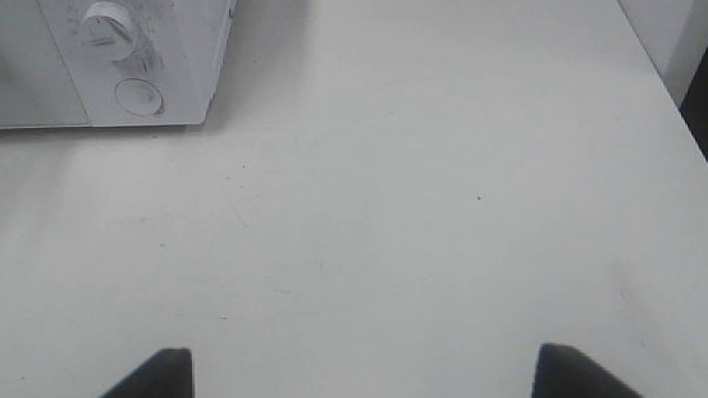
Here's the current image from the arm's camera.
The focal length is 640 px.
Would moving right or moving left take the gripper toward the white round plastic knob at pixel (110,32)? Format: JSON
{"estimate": "left"}
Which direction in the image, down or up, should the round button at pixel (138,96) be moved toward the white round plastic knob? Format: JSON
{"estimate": "up"}
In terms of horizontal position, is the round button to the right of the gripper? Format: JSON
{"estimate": false}
